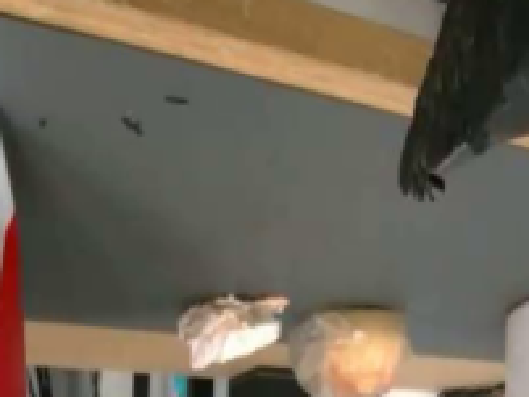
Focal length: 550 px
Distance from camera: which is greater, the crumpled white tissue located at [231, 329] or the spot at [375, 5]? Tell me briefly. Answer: The spot at [375, 5] sits farther back.
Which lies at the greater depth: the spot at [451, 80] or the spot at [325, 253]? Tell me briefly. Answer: Farther: the spot at [325, 253]
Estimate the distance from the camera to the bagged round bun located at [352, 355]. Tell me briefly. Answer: I'd say 49.4cm.
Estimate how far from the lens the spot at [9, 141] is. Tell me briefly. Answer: That's 26.0cm.
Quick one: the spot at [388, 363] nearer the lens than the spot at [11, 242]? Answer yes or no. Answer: No
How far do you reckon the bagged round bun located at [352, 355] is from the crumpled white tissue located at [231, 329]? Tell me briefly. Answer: Somewhere around 11.2cm.
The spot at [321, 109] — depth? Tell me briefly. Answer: Somewhere near 25.5cm.
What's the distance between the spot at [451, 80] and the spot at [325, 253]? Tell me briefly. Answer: Roughly 30.0cm.
